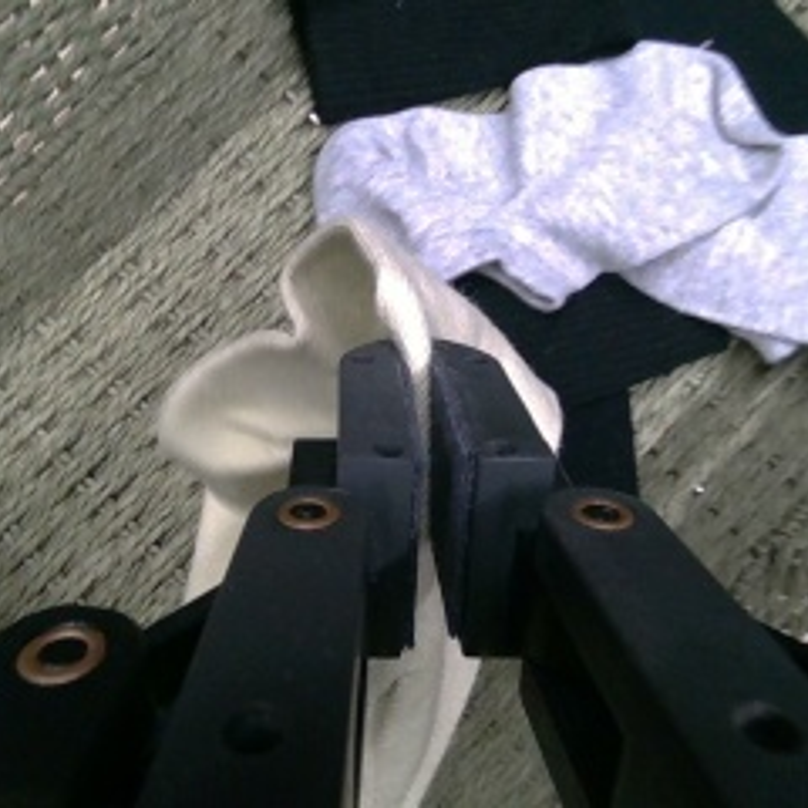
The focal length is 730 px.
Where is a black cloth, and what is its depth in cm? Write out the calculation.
Position in the image: (402, 55)
Edge pixels: (304, 62), (584, 62)
Apparent size = 584 − 304 = 280 px
Real size ≈ 9.1 cm
Depth = focal length × real size / apparent size = 730 × 9.1 / 280 = 23.7 cm
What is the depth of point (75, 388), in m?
0.224
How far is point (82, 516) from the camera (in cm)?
21.9
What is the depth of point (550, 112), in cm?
22.9
